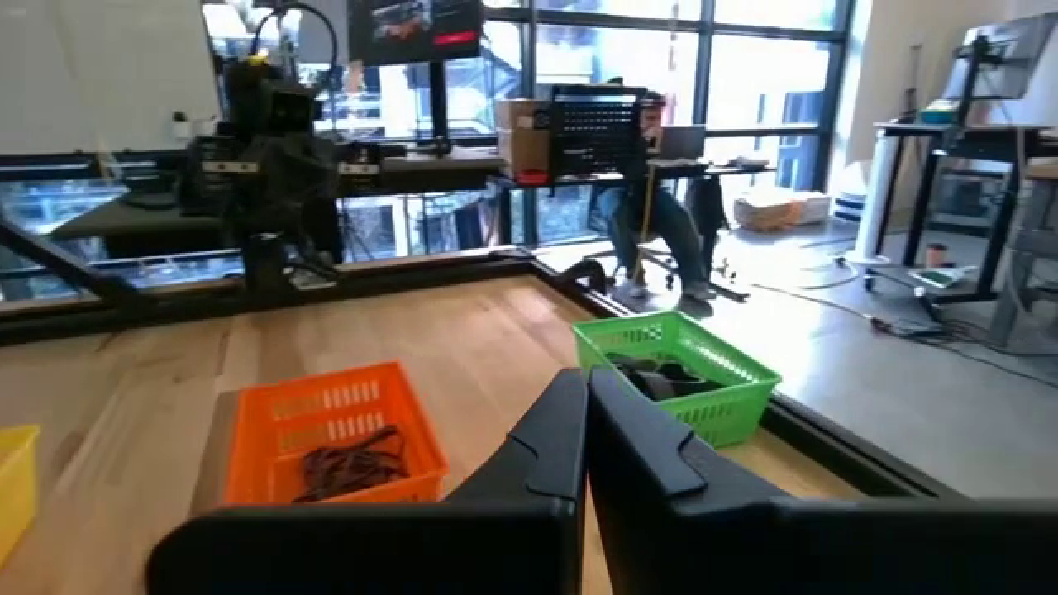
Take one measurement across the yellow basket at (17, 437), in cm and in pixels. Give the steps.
Actual size ~ 6.5 cm
Edge pixels: (19, 427), (19, 537)
Size in the image = 537 - 427 = 110 px
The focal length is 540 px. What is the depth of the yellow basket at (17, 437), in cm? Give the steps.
Depth = focal length * actual size / size in the image = 540 * 6.5 / 110 = 31.9 cm
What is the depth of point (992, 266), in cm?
286.3
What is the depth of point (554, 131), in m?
2.551
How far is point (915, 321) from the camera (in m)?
2.813
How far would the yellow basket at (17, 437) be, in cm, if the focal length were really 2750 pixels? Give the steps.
Depth = focal length * actual size / size in the image = 2750 * 6.5 / 110 = 162.5 cm
